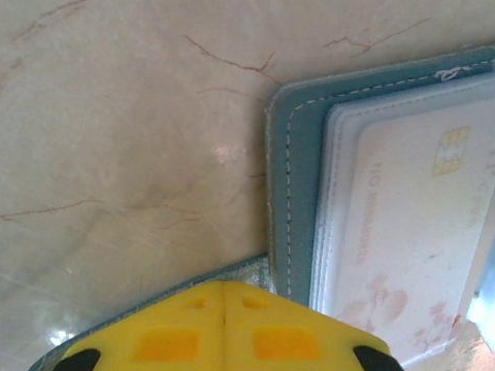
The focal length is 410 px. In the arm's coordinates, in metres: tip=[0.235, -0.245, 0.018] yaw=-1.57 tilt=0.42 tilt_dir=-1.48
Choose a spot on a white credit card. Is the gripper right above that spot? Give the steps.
White credit card: pixel (427, 167)
Where the gripper would land: (219, 295)
Error right in the image ≈ 0.047 m
Error up in the image ≈ 0.029 m
Image right, in the arm's axes = (cos(yaw), sin(yaw)) = (cos(-1.57), sin(-1.57)) = (0.001, -1.000)
Image up, in the arm's axes = (-sin(yaw), cos(yaw)) = (1.000, 0.001)
Move = error right × image right + error up × image up = 0.047 × (0.001, -1.000) + 0.029 × (1.000, 0.001) = (0.029, -0.047) m
New position = tip + move = (0.235, -0.245) + (0.029, -0.047) = (0.264, -0.292) m
Distance to move = √(0.029² + (-0.047)²) = 0.055 m
Lined up (within 0.02 m)? 0.055 ≥ 0.02, so no
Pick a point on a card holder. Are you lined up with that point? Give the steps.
Card holder: pixel (301, 105)
Where the gripper would land: (219, 295)
Error right in the image ≈ 0.015 m
Error up in the image ≈ 0.047 m
Image right, in the arm's axes = (cos(yaw), sin(yaw)) = (cos(-1.57), sin(-1.57)) = (0.001, -1.000)
Image up, in the arm's axes = (-sin(yaw), cos(yaw)) = (1.000, 0.001)
Move = error right × image right + error up × image up = 0.015 × (0.001, -1.000) + 0.047 × (1.000, 0.001) = (0.047, -0.015) m
New position = tip + move = (0.235, -0.245) + (0.047, -0.015) = (0.282, -0.260) m
Distance to move = √(0.047² + (-0.015)²) = 0.049 m
Lined up (within 0.02 m)? 0.049 ≥ 0.02, so no
